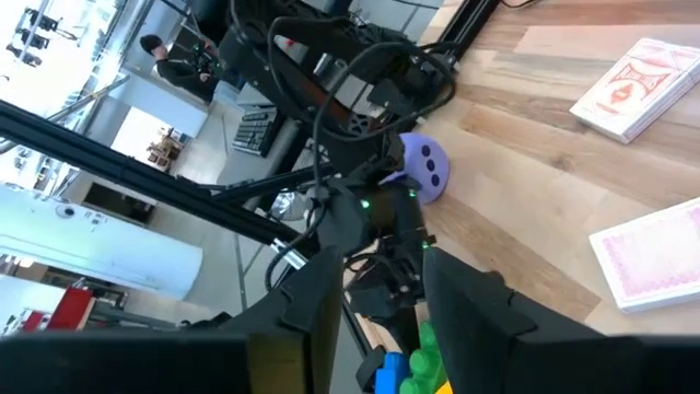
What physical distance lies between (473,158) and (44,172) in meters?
5.260

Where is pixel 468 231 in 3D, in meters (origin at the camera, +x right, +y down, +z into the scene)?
(0.149, 0.041, 0.445)

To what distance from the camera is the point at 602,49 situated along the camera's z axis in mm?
404

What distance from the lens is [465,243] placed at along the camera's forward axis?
1.444ft

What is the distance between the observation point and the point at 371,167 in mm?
379

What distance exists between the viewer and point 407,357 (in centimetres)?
41.6

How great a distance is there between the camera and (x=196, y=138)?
5.061 metres

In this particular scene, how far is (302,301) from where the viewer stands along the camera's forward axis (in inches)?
2.70

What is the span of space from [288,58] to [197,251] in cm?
457.5

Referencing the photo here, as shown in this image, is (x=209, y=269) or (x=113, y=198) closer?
(x=209, y=269)

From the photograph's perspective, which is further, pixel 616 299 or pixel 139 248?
pixel 139 248

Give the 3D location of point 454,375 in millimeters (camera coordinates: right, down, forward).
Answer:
(24, 41, 82)

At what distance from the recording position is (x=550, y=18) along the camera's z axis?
19.20 inches

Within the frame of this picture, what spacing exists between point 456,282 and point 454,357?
0.018m

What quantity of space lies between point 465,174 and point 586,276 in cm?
20.7

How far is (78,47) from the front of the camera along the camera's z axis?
411.5 centimetres

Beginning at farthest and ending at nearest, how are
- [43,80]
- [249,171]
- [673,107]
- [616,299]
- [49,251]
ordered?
[43,80]
[49,251]
[249,171]
[673,107]
[616,299]

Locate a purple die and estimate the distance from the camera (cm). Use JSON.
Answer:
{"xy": [427, 167], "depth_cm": 48.6}
